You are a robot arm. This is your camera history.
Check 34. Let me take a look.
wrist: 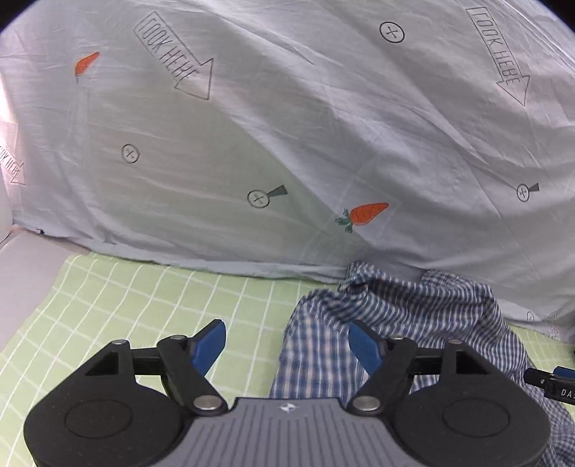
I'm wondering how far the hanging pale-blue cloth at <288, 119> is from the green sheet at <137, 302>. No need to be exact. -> 29 centimetres
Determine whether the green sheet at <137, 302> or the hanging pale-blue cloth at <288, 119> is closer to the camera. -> The hanging pale-blue cloth
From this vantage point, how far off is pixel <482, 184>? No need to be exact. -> 28 centimetres
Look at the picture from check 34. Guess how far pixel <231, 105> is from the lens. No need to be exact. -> 25 centimetres
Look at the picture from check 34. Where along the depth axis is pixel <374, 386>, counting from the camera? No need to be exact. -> 7 centimetres
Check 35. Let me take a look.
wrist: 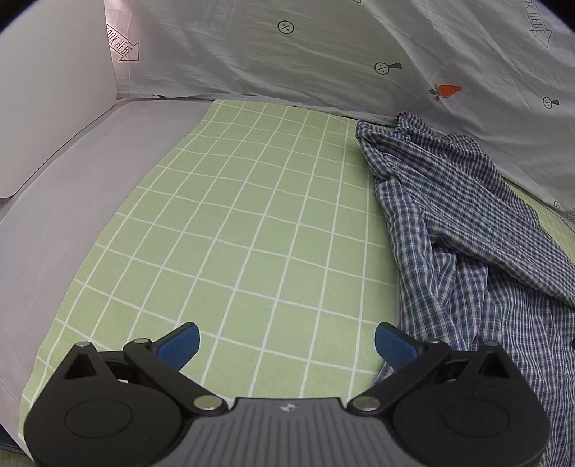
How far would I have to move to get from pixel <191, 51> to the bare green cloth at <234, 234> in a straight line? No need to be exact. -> 45 centimetres
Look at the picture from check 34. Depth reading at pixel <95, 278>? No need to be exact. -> 31 centimetres
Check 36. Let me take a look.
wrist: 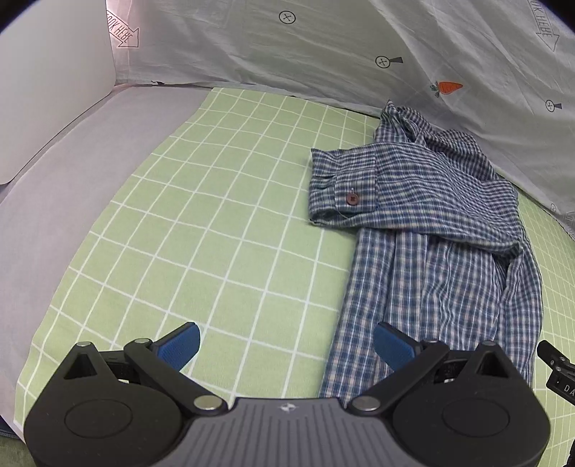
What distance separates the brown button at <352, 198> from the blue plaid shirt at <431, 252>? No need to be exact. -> 10 centimetres
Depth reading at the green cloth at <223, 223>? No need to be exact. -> 27 centimetres
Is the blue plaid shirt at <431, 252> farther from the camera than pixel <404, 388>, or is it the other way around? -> The blue plaid shirt at <431, 252>
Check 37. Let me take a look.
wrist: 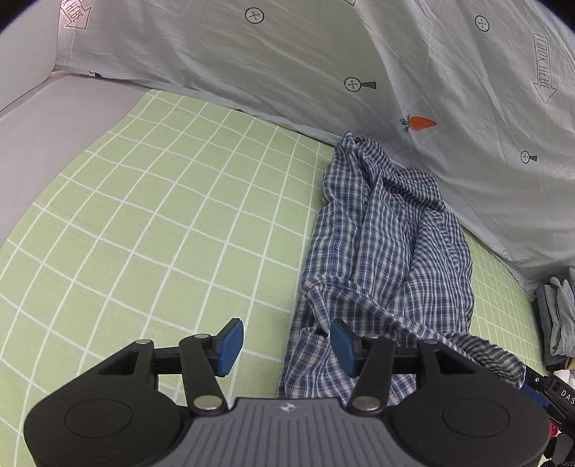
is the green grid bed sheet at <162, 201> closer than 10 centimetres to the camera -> No
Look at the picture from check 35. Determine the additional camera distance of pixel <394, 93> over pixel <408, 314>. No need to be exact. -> 20 centimetres
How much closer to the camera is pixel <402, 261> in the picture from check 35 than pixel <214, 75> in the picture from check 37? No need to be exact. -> 11 centimetres
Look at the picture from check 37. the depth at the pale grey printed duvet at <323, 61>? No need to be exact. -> 32 centimetres
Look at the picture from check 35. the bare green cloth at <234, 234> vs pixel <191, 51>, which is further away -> Pixel <191, 51>
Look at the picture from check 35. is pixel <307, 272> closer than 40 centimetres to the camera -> Yes
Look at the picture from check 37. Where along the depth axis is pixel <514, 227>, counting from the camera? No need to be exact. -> 49 centimetres
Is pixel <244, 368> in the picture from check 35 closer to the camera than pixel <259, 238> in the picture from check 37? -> Yes
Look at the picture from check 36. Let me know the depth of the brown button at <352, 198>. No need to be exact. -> 27 centimetres
